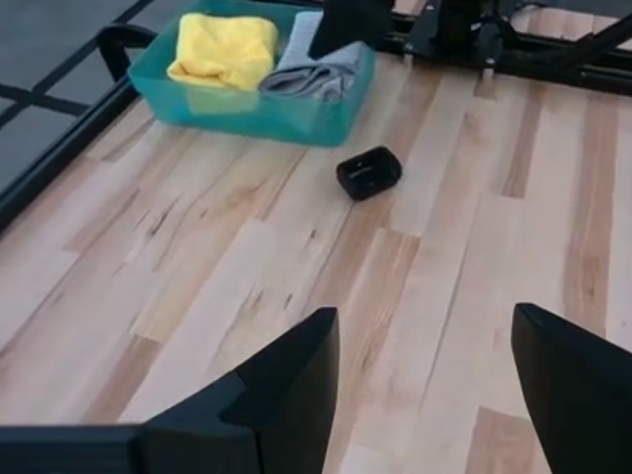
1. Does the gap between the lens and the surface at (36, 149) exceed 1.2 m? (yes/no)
yes
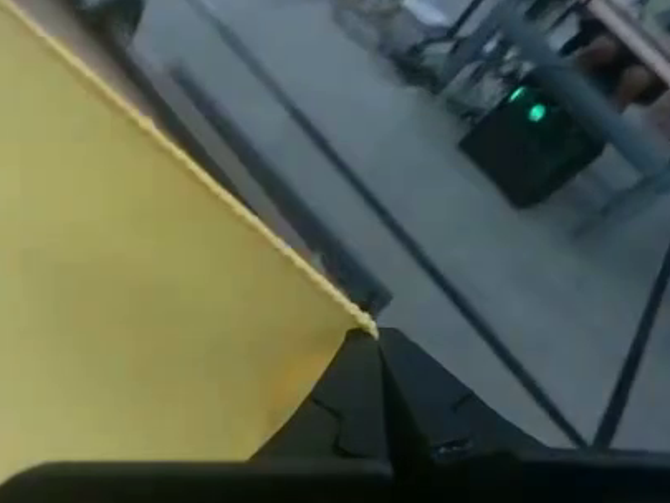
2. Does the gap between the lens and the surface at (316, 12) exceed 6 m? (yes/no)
no
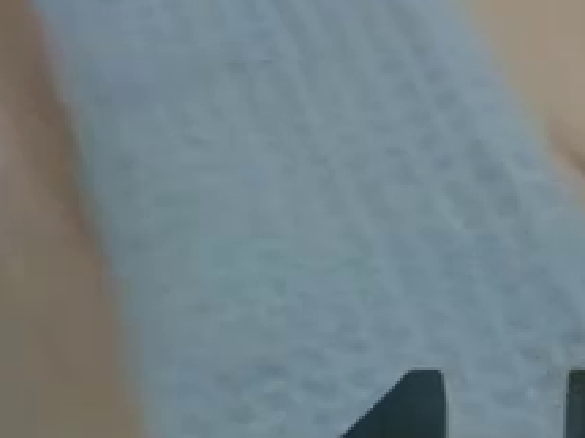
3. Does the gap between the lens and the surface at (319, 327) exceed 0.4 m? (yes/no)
no
